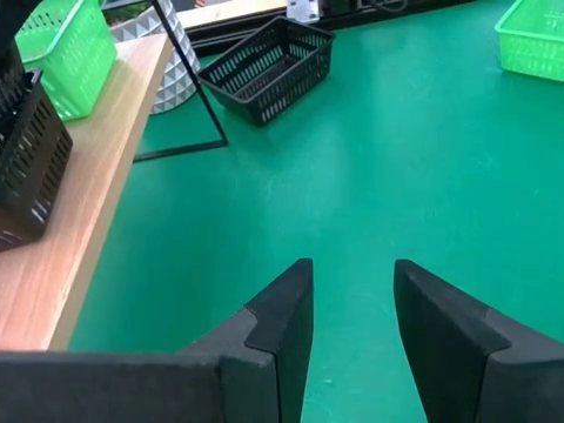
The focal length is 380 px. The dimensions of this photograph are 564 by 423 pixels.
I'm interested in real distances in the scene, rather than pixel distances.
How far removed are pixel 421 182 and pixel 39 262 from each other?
31.7 centimetres

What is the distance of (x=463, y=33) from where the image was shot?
1.615 feet

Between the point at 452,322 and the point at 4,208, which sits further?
the point at 4,208

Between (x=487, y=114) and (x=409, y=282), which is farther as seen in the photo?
(x=487, y=114)

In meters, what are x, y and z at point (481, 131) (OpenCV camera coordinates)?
(0.213, -0.086, 0.388)

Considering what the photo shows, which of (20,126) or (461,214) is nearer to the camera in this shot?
(20,126)

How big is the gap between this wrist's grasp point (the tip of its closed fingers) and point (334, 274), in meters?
0.23

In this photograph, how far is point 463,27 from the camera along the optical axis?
0.50m

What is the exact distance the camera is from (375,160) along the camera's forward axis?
40.3cm

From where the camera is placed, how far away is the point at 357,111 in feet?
1.50

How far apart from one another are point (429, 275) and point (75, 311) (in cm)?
20.0

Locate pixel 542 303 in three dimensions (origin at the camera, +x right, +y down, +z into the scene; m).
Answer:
(0.201, 0.071, 0.274)

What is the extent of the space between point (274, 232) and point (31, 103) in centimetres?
21.9

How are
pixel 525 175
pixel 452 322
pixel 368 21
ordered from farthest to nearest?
pixel 368 21
pixel 525 175
pixel 452 322

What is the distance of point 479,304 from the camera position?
0.07 m

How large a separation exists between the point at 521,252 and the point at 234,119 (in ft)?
1.21

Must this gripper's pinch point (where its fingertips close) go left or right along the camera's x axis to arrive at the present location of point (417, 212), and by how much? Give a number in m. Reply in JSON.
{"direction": "right", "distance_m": 0.109}

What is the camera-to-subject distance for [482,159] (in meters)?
0.37

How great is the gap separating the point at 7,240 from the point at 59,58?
13.0cm

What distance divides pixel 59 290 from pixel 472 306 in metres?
0.22

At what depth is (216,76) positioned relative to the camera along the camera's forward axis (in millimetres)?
507

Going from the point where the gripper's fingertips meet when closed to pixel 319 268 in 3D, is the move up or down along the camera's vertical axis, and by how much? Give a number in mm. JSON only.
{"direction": "down", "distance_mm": 32}

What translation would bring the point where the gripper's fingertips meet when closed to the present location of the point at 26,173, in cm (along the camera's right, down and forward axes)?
(-16.7, -4.2, 12.5)

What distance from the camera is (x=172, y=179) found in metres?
0.47

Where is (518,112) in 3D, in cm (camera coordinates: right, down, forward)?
(25.7, -10.8, 38.9)

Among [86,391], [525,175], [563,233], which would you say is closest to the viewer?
[86,391]

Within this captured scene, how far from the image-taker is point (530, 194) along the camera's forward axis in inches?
12.99
